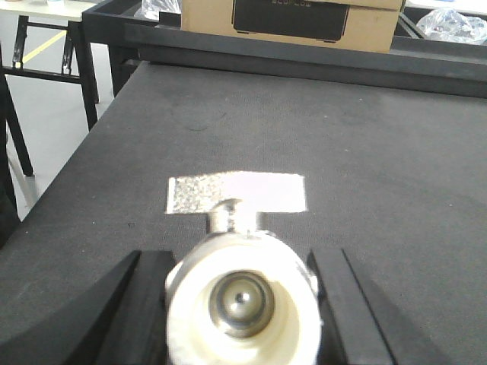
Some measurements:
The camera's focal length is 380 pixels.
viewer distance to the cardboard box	805 millimeters
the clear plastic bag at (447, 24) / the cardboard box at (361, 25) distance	1015 millimeters
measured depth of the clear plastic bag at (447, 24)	1568 millimeters
